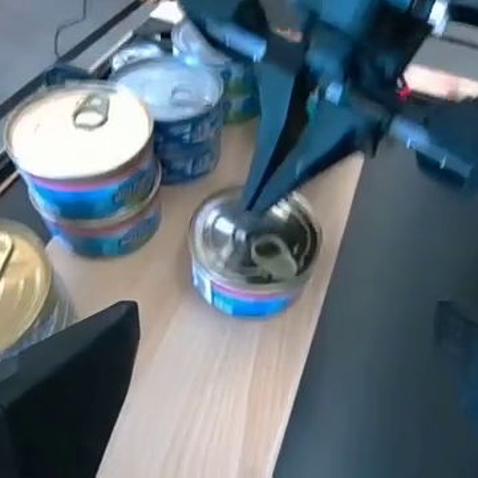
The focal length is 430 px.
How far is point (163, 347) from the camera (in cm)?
26.6
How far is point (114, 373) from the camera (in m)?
0.091
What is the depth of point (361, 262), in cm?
49.0
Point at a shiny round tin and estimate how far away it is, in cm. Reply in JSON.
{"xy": [179, 86], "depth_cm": 31.5}
